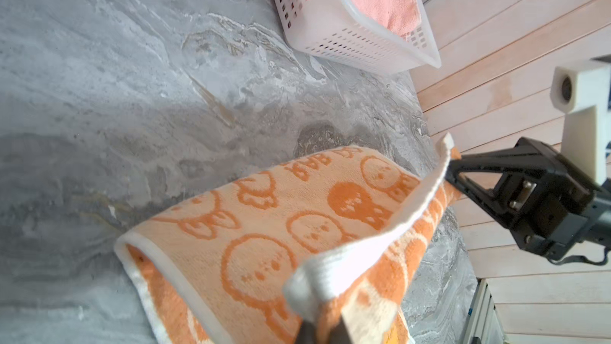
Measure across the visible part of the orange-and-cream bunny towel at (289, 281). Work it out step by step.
Real size: about 16.7 cm
Edge pixels: (140, 298), (417, 268)
Size in pixels = sqrt((417 - 140)^2 + (298 - 268)^2) = 279 px
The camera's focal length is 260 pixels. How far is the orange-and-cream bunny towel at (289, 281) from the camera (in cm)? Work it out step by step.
Depth = focal length * real size / size in pixels = 260 * 16.7 / 279 = 15.6 cm
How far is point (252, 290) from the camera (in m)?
0.130
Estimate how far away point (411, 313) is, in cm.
38.2
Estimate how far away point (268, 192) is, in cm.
19.9
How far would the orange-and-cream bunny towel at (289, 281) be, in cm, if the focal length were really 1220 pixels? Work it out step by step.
Depth = focal length * real size / size in pixels = 1220 * 16.7 / 279 = 73.0 cm
